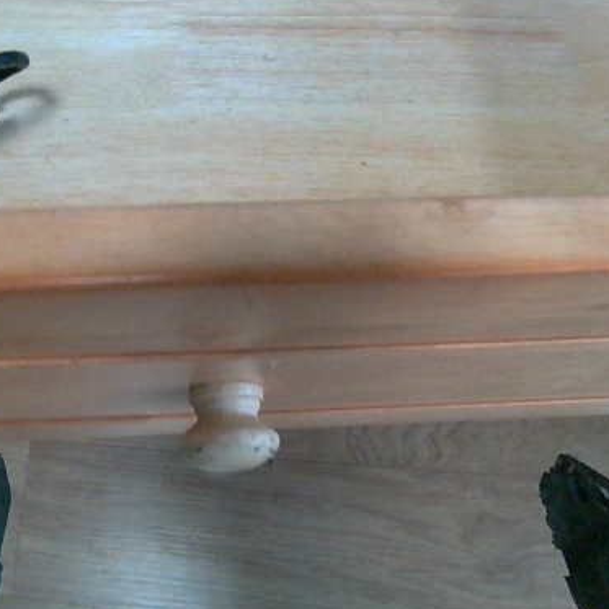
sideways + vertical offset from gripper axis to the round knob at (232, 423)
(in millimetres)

4 millimetres to the left and 28 millimetres down.

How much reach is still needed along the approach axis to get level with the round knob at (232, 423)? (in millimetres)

Approx. 47 millimetres.

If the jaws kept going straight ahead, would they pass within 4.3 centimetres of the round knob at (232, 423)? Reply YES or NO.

YES.

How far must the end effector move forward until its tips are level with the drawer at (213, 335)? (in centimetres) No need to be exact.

Approx. 3 centimetres.

